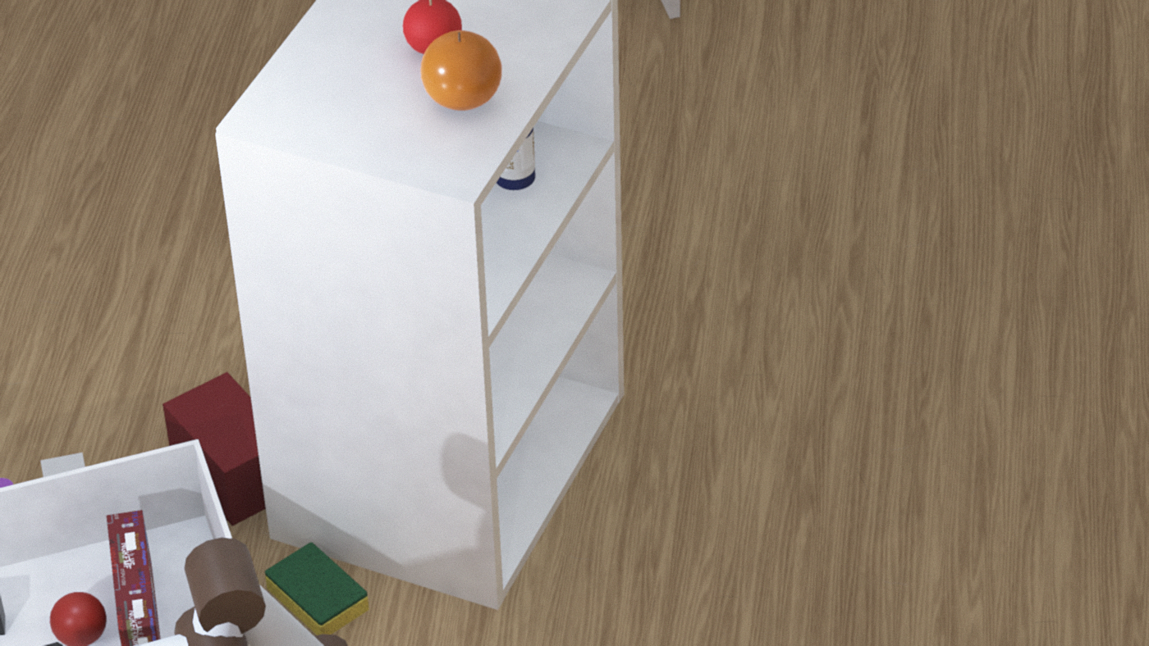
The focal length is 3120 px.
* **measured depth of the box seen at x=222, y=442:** 3.51 m
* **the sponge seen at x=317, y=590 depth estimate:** 3.42 m
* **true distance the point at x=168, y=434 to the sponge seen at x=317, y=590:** 0.30 m
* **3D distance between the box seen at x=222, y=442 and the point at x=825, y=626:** 0.71 m
